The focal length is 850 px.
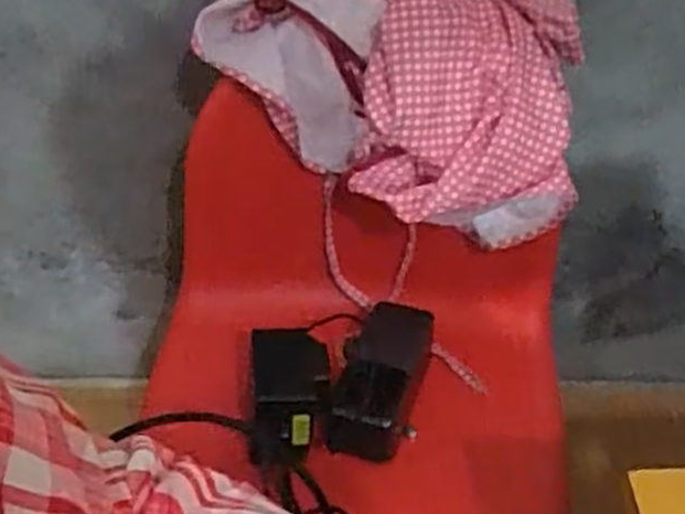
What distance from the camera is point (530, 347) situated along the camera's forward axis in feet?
2.346

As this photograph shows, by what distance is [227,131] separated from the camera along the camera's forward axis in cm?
69.3

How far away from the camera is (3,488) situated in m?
0.241

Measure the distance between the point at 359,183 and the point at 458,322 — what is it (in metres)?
0.169

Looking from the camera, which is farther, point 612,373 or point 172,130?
point 612,373

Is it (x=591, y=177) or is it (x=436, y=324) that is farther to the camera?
(x=591, y=177)

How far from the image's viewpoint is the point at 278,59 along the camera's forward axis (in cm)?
66.3

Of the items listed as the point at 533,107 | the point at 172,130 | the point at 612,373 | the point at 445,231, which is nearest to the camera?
the point at 533,107

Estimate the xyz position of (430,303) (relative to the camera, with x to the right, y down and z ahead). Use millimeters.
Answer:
(79, 41, 755)

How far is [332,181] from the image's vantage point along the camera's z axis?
2.357 feet

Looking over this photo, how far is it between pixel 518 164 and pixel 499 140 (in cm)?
2.5

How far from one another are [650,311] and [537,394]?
1.188 ft

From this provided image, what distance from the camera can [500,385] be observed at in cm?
72.7

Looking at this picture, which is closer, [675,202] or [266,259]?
[266,259]

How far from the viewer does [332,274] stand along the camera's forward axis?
2.543 feet

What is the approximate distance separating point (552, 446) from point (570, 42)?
1.081 feet

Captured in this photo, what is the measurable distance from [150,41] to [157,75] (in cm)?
4.2

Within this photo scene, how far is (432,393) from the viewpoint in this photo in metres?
0.753

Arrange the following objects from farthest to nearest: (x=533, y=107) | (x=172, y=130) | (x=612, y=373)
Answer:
(x=612, y=373) > (x=172, y=130) > (x=533, y=107)

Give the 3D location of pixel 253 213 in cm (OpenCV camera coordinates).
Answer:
(-7.8, -3.9, 75.1)

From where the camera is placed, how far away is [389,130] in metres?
0.632

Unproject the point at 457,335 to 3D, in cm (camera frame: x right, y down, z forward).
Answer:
(10.1, 6.8, 74.8)

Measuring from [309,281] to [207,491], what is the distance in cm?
47.6
